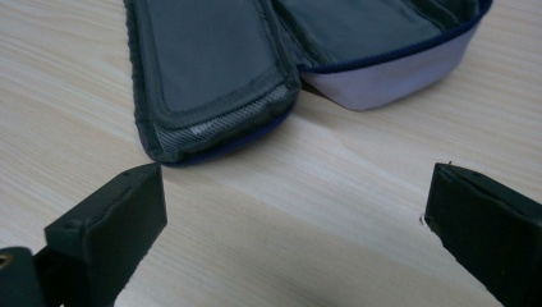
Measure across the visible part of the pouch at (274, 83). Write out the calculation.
True size: about 19.9 cm
Edges: (133, 83), (433, 83)
Size in pixels = 433 - 133 = 300 px
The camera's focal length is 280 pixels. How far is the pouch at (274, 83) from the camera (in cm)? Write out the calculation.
Distance from the camera = focal length * true size / size in pixels = 280 * 19.9 / 300 = 18.6 cm
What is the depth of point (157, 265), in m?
0.14
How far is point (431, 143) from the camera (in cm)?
17.0
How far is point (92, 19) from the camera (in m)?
0.23
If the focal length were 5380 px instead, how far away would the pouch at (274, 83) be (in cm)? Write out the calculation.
Distance from the camera = focal length * true size / size in pixels = 5380 * 19.9 / 300 = 356.9 cm
